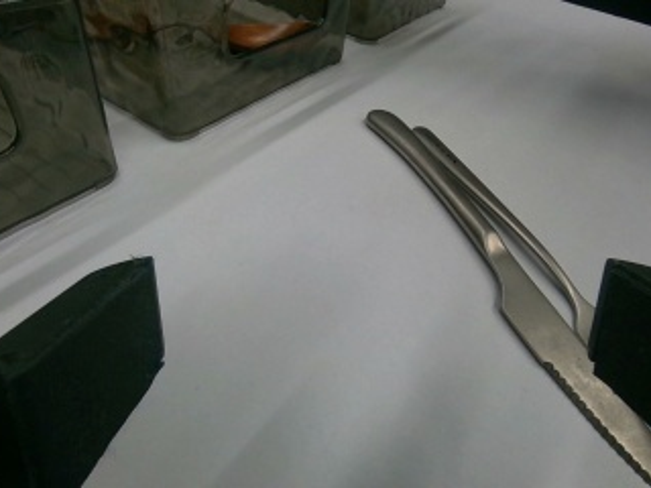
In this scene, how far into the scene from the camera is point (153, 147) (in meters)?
0.22

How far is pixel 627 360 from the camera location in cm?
7.5

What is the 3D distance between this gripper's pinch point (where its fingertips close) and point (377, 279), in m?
0.07

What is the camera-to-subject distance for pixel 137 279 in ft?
0.25

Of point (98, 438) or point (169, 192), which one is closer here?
point (98, 438)

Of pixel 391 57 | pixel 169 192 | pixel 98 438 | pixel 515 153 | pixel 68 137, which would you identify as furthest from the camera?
pixel 391 57

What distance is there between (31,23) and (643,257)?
263 mm

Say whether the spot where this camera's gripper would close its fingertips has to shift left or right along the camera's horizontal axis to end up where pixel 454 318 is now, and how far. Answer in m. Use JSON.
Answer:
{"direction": "right", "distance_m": 0.037}

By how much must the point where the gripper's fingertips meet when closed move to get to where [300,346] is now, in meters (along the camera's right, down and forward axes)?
(-0.021, 0.028, 0.039)

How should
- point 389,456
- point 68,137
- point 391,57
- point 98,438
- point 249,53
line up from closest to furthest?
point 98,438 < point 389,456 < point 68,137 < point 249,53 < point 391,57

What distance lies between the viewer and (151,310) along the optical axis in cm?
8.1

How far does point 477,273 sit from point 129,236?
143 mm

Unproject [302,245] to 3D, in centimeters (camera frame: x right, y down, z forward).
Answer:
(-1.0, 0.0, 18.5)

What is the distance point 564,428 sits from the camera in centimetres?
14.2

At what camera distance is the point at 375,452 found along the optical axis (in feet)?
0.43

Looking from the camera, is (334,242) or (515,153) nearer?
(334,242)

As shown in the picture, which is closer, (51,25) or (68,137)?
(51,25)

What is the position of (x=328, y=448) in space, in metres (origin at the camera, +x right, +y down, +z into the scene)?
(0.001, 0.060, 0.130)

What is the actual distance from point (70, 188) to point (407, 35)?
284 mm

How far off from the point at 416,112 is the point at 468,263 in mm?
123

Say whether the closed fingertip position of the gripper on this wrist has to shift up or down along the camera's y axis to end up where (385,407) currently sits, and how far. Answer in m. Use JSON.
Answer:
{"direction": "down", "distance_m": 0.045}

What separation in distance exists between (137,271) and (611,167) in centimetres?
27.3

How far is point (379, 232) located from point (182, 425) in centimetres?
11.0

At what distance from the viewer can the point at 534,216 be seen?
216mm

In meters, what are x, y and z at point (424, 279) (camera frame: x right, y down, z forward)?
(0.040, 0.015, 0.180)

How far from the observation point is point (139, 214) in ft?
0.61

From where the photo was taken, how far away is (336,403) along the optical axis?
5.50 inches
